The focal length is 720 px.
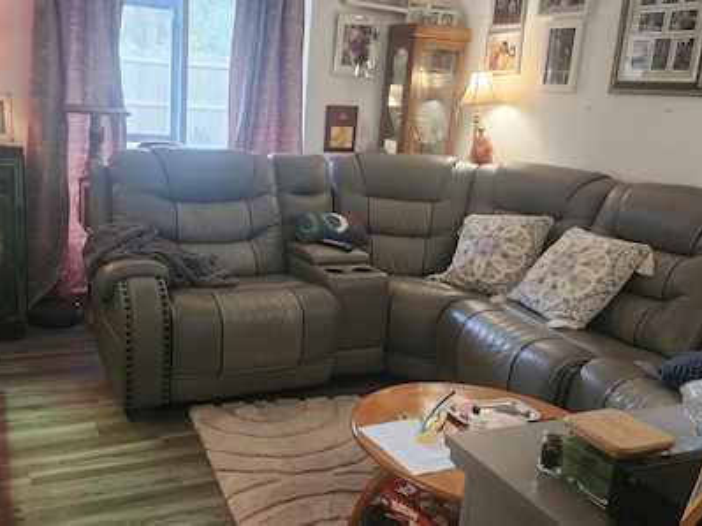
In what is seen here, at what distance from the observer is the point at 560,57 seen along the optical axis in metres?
3.78

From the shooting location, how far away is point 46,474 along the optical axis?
2.33 metres

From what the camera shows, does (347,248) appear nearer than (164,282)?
No

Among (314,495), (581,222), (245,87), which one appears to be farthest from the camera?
(245,87)

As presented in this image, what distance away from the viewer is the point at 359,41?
4.37 meters

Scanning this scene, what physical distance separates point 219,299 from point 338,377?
0.79 m

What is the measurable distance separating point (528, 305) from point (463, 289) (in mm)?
376

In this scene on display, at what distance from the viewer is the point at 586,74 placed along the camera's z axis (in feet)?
12.0

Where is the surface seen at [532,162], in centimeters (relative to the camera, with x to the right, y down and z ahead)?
(95, -53, 388)

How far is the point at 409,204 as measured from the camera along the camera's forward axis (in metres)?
3.86

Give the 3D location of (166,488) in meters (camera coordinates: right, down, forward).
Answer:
(-0.61, 0.75, 2.33)

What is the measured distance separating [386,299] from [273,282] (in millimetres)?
523

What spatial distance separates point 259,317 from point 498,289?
1.16 m

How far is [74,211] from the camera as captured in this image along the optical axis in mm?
3842

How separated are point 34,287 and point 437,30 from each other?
2.70m

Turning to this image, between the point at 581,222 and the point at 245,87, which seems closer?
the point at 581,222

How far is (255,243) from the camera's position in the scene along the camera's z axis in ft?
11.5

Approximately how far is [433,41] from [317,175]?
118cm

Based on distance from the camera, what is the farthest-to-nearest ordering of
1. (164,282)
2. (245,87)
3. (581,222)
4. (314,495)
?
1. (245,87)
2. (581,222)
3. (164,282)
4. (314,495)

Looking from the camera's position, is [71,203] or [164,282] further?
[71,203]

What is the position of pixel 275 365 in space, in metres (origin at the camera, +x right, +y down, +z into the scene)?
(-0.32, 0.43, 2.98)

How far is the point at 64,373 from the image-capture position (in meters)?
3.14

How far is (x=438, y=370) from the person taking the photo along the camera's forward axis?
128 inches
